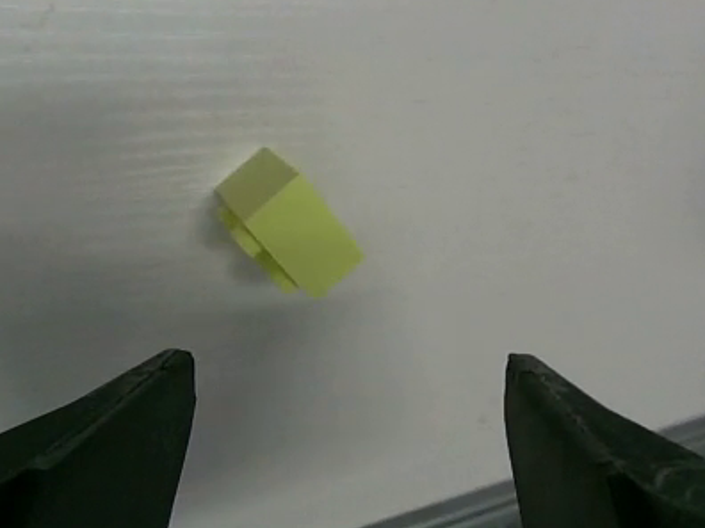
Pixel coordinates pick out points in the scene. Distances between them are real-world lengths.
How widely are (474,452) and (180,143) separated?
0.174 meters

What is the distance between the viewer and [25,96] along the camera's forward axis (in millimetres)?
175

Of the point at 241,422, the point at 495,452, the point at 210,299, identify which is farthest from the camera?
the point at 495,452

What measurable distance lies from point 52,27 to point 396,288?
0.129m

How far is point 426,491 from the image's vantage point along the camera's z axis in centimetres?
28.3

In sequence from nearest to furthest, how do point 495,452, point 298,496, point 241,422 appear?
point 241,422 < point 298,496 < point 495,452

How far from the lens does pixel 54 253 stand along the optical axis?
7.51 inches

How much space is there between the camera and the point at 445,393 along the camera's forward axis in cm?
26.7

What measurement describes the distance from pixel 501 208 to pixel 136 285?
0.125 metres

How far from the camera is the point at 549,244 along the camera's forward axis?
0.854 feet

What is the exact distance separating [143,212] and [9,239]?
0.114 feet

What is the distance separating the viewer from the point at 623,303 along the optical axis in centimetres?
28.9

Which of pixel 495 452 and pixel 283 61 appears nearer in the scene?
pixel 283 61

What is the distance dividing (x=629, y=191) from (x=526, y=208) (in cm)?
4.8

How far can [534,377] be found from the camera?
0.406 feet

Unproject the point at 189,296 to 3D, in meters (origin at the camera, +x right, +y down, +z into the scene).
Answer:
(-0.049, 0.010, 0.211)

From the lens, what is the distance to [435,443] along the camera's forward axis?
0.275m

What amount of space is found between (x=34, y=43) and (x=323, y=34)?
0.074 metres

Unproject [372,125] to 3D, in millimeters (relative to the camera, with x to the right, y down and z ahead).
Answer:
(6, -42, 214)

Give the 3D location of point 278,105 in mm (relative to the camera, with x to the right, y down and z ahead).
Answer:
(-21, -45, 201)

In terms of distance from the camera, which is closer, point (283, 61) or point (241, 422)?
point (283, 61)

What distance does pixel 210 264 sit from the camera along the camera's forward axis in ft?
0.689

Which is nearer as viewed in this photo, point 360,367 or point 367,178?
point 367,178
